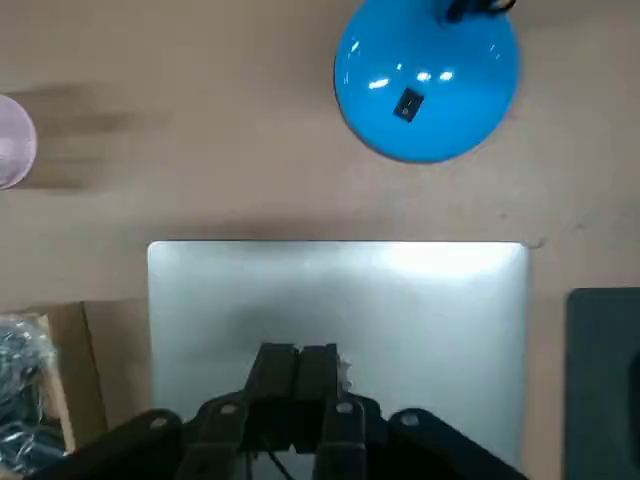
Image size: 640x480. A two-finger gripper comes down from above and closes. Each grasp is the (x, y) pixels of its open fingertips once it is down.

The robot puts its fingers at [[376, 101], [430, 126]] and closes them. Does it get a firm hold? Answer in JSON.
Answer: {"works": true}

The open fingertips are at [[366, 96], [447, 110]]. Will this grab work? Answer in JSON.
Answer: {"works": true}

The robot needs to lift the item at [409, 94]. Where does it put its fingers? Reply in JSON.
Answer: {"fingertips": [[382, 99], [427, 122]]}

